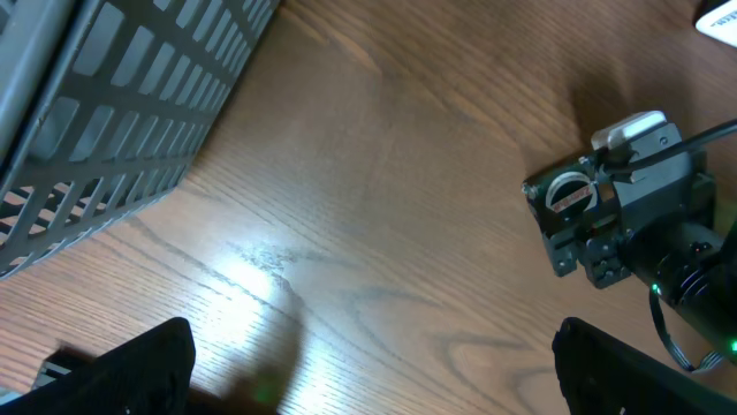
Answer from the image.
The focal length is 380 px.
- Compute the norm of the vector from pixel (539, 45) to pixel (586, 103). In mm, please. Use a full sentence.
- Pixel (586, 103) lies at a distance from pixel (539, 45) of about 79mm.
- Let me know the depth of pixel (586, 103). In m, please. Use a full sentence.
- The range from the camera to pixel (586, 103) is 0.388m.
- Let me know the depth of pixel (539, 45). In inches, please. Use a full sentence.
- From the viewpoint of this photo, pixel (539, 45) is 14.8in away.
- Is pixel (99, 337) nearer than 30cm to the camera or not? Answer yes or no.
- no
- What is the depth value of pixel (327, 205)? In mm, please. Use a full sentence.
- The camera is separated from pixel (327, 205) by 377mm.
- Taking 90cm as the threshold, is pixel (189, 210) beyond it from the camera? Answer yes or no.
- no
